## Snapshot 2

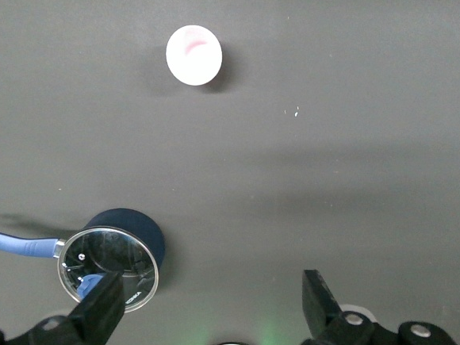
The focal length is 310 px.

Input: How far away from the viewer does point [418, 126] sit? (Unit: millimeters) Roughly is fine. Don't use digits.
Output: five hundred fourteen millimetres
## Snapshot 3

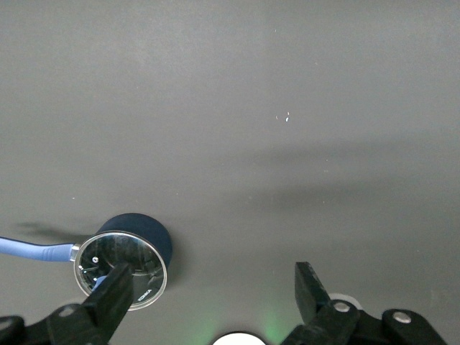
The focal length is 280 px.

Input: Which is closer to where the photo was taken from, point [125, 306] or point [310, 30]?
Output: point [125, 306]
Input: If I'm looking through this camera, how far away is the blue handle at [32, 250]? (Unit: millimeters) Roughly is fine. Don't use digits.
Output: five hundred eleven millimetres
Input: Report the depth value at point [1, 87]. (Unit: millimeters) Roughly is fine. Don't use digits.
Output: four hundred ninety millimetres
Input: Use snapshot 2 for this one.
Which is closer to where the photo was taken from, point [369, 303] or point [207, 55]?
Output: point [207, 55]
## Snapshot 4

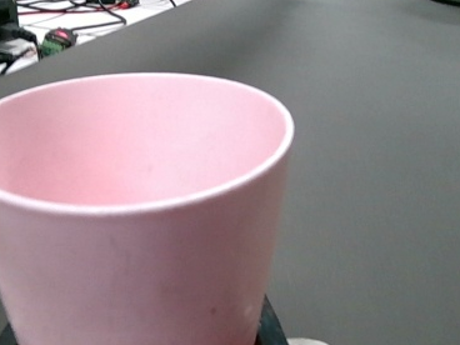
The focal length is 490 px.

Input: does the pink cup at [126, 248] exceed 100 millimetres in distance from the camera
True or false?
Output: false
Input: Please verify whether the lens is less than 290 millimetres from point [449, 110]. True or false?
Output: false
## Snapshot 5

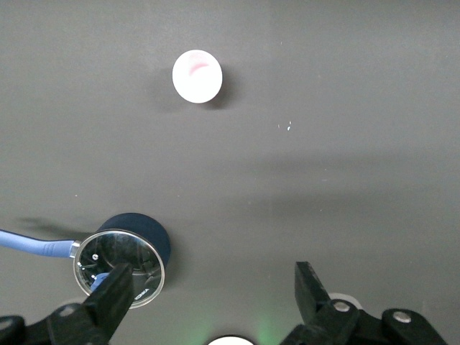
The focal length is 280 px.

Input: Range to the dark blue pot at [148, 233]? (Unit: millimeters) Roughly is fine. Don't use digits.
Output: five hundred thirty-six millimetres
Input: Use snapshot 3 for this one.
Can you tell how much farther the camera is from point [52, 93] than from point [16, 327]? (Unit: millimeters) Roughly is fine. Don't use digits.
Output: three hundred ninety-four millimetres
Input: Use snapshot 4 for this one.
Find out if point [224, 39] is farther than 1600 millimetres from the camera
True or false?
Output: false
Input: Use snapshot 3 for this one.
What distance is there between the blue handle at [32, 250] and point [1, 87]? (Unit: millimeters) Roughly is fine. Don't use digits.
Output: two hundred ninety-eight millimetres
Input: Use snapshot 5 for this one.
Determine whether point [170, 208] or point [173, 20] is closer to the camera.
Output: point [173, 20]
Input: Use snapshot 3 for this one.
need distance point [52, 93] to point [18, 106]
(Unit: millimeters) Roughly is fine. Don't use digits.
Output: seventy millimetres
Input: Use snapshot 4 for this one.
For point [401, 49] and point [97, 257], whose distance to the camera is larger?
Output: point [401, 49]
